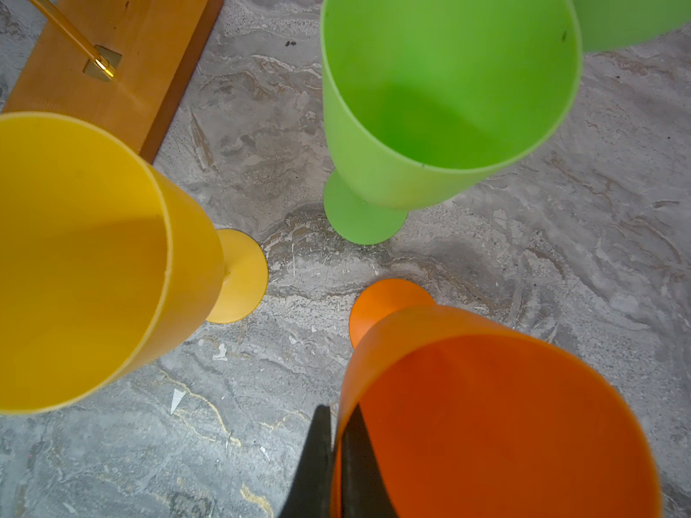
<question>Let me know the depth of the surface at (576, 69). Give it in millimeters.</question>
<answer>94 mm.</answer>
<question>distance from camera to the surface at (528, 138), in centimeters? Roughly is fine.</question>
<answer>10 cm.</answer>
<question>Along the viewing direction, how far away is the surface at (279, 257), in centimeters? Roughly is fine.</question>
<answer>25 cm.</answer>
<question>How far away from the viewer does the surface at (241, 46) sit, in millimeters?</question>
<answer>262 mm.</answer>
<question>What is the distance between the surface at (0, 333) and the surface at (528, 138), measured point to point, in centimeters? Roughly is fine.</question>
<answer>19 cm.</answer>
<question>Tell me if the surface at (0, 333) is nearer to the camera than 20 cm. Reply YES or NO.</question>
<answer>YES.</answer>
